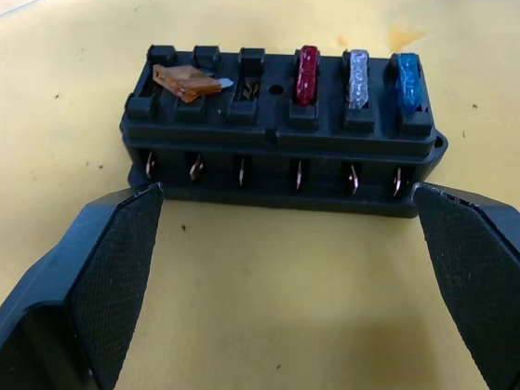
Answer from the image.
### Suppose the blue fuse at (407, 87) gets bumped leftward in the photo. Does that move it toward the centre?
yes

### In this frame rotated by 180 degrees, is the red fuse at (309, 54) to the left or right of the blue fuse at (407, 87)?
right

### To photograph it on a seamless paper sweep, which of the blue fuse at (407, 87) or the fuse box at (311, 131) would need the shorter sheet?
the blue fuse

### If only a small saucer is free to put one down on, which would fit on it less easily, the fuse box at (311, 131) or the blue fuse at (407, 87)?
the fuse box

